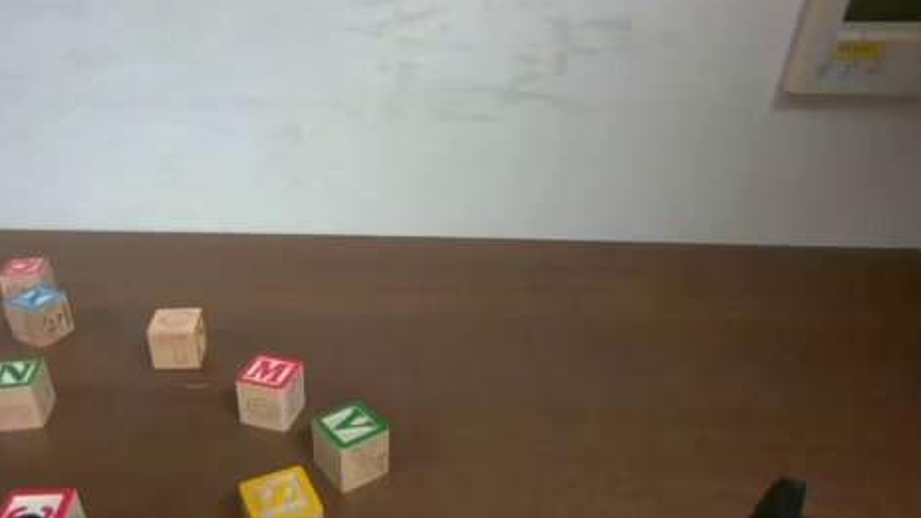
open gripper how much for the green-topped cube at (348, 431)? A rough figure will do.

roughly 4 centimetres

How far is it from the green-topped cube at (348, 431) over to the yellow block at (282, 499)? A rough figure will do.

roughly 5 centimetres

